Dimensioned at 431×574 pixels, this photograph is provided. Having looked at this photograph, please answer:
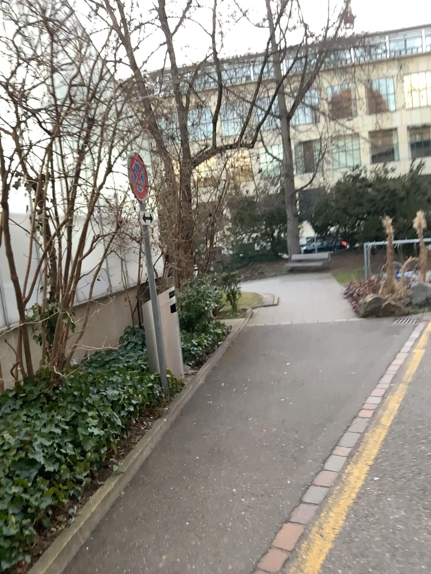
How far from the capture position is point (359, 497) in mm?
2693

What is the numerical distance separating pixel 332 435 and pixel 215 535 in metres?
1.41

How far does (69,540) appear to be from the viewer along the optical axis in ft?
7.98

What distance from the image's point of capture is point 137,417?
3873 millimetres

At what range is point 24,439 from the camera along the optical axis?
9.55 feet

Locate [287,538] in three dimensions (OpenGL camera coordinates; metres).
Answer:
(0.37, -1.30, -2.39)

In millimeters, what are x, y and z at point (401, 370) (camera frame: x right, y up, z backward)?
(1896, -904, -4820)

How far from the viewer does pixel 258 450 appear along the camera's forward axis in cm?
340

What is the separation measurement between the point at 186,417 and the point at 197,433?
0.38 meters

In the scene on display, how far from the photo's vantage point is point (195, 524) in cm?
258

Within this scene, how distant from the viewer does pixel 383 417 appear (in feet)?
12.4

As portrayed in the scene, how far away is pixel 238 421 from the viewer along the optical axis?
398 centimetres

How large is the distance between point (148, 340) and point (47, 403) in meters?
1.37

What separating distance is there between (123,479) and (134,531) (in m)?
0.48

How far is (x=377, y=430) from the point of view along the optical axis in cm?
356

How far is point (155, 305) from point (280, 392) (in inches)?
58.7

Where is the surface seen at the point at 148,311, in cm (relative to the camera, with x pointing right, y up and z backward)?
(-65, -31, -470)
